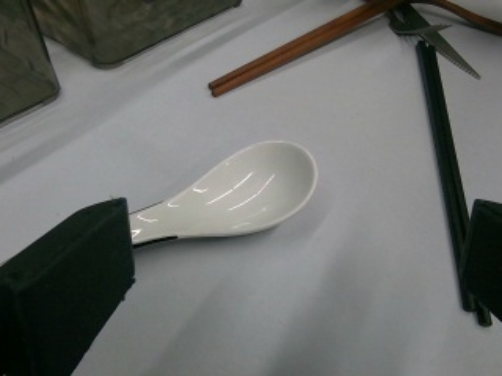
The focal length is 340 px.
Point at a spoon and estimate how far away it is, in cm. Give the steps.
Pixel: (236, 191)
Endpoints: (173, 237), (311, 156)
Size in pixels = sqrt((311 - 173)^2 + (237 - 156)^2) = 160 px
Real size ≈ 6.9 cm
Depth = focal length * real size / size in pixels = 340 * 6.9 / 160 = 14.7 cm
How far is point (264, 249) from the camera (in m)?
0.149
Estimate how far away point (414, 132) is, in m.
0.219
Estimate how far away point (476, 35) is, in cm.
32.6
